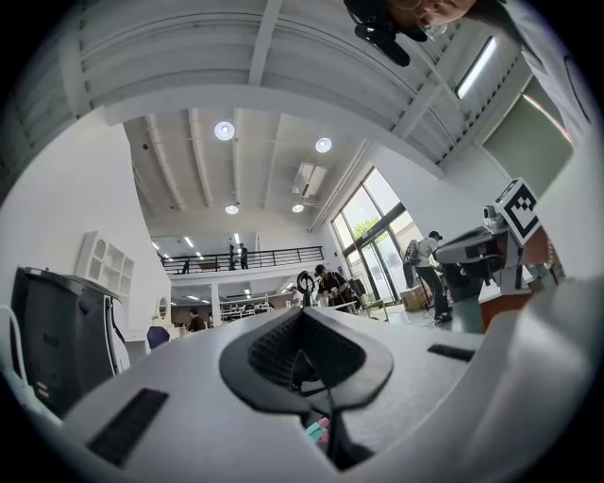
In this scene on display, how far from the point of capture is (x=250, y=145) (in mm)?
4462

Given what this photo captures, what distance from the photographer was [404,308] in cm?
292.9

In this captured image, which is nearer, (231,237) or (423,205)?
(423,205)

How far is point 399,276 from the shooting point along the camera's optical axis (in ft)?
12.871

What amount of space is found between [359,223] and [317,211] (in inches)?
97.48

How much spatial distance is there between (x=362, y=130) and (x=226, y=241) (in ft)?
22.867

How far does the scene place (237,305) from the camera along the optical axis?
5730 mm

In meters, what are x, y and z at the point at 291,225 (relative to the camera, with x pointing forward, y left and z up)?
(7.710, 0.552, 0.713)

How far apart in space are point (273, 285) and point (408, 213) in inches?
259.98

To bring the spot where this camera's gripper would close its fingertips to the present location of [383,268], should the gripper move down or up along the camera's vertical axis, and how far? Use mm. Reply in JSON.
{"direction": "down", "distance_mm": 990}

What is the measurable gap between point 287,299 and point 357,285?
384.0cm

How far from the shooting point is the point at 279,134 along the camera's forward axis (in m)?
4.290

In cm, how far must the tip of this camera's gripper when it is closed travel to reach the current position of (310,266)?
698.1

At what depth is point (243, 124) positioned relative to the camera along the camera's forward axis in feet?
12.308

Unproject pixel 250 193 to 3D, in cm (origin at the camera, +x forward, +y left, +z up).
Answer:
(635.1, 240.5, 214.6)

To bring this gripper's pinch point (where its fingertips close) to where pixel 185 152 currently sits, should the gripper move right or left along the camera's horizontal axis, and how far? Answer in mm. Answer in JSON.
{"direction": "left", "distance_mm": 4154}

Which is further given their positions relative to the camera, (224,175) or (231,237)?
(231,237)

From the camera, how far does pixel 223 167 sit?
16.172ft

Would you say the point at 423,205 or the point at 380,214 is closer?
the point at 423,205

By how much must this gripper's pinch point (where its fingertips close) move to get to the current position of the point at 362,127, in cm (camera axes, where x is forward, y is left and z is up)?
(117.2, -68.8, 131.1)

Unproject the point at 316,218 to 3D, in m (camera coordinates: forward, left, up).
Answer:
(7.190, -0.792, 1.057)

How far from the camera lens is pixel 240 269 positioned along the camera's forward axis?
6.008 m

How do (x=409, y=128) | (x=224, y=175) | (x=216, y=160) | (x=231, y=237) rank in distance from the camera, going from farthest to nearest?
(x=231, y=237) → (x=224, y=175) → (x=216, y=160) → (x=409, y=128)

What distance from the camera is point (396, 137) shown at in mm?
1427

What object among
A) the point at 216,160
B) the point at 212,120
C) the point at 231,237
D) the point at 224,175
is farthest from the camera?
the point at 231,237

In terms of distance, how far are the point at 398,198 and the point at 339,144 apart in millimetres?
3186

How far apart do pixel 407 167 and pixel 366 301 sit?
16.309 ft
